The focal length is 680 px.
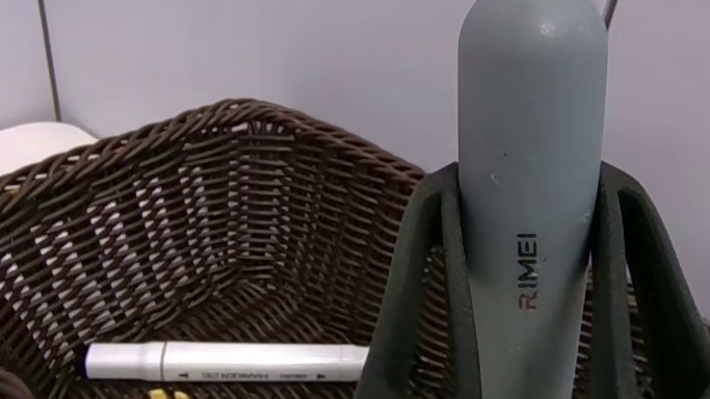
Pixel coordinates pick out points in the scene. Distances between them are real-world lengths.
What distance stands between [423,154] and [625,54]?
0.118 m

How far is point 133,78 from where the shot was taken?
1.632ft

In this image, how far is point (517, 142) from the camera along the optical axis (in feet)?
0.359

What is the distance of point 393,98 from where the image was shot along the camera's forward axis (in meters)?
0.345

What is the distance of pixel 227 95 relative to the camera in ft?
1.441

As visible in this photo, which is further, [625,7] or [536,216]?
[625,7]

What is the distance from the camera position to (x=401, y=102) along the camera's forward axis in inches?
13.49

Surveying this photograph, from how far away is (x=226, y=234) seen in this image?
1.291 ft

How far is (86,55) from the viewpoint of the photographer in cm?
52.6

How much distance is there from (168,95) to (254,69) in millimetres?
91

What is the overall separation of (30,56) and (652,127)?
1.542 ft

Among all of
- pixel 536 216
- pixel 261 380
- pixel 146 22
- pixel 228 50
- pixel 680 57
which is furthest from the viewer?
pixel 146 22

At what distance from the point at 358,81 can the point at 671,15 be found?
6.63 inches

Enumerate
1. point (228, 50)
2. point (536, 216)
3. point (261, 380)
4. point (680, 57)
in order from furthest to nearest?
point (228, 50) > point (261, 380) > point (680, 57) > point (536, 216)

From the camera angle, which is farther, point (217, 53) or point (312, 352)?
point (217, 53)

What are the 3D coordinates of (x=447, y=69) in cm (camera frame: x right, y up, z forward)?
(4.4, 6.1, 31.9)

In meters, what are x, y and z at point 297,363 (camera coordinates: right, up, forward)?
(-0.027, -0.080, 0.337)

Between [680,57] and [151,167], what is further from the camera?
[151,167]

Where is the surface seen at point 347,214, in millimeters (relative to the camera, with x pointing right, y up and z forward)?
(-3, -8, 359)

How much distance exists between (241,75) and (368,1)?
0.111 metres

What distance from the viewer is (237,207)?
39.1 centimetres

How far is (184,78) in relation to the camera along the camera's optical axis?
46.1 cm

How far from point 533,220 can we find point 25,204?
254 mm
